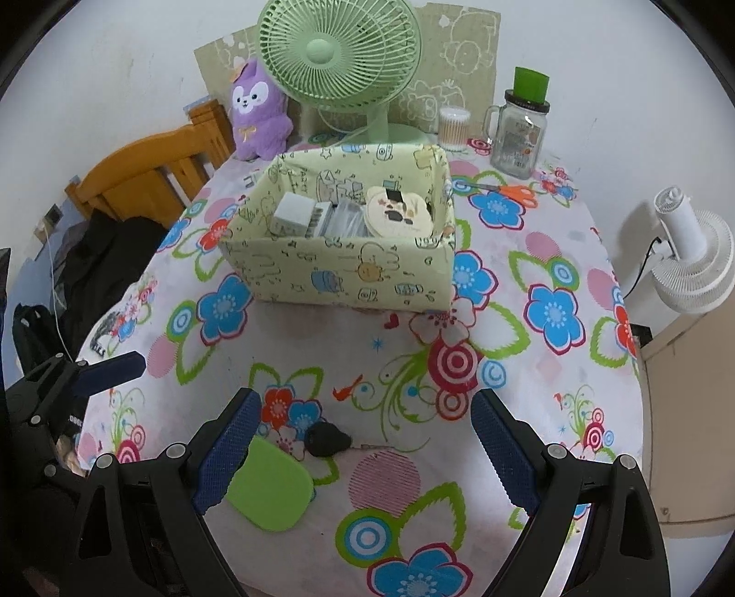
pixel x=581, y=244 depth ... 30.5 centimetres
more remote of pixel x=154, y=208 and pixel x=587, y=368 ... pixel x=154, y=208
distance from pixel x=358, y=363 to pixel x=581, y=244 ... 33.7 centimetres
